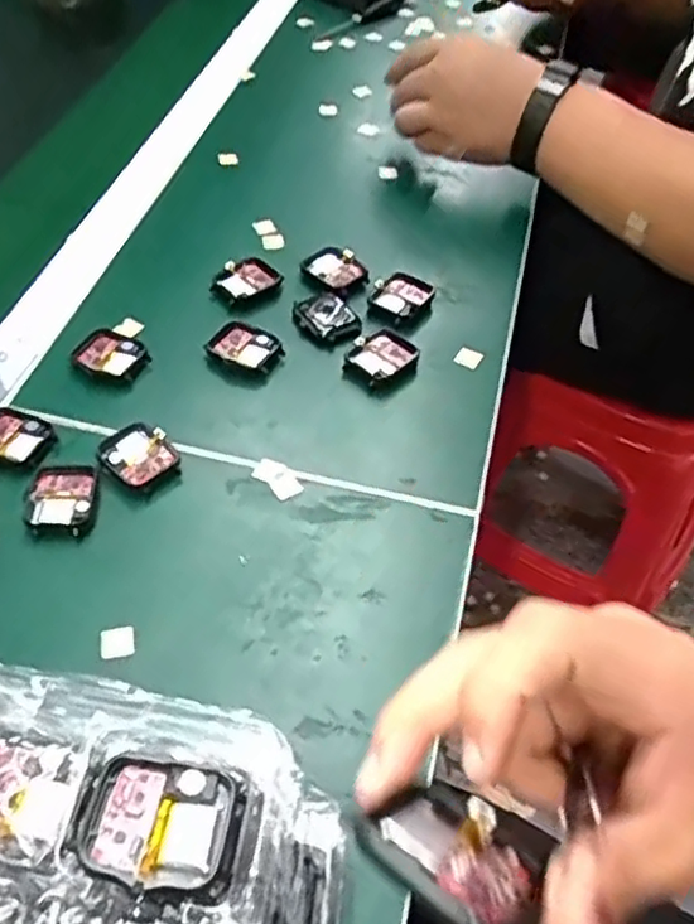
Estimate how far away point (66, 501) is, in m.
0.450
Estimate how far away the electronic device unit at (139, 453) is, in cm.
47.1
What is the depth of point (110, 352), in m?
0.521
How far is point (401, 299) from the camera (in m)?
0.557
